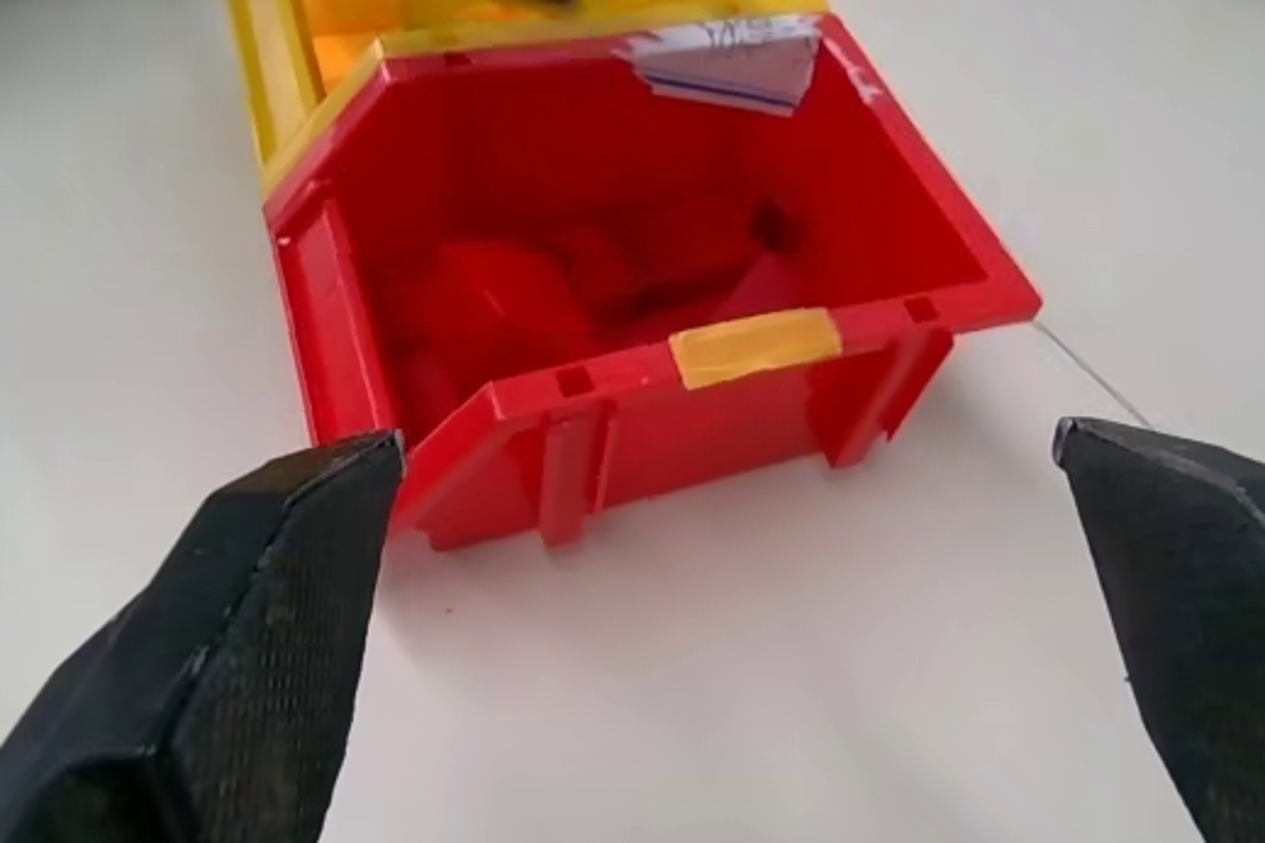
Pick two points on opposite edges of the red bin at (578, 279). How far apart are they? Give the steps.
Actual size ≈ 18.0 cm
Edge pixels: (292, 340), (965, 197)
Size in pixels = √((965 - 292)² + (340 - 197)²) = 688 px
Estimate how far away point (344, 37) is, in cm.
32.1
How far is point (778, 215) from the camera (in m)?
0.312
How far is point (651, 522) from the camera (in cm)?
27.3
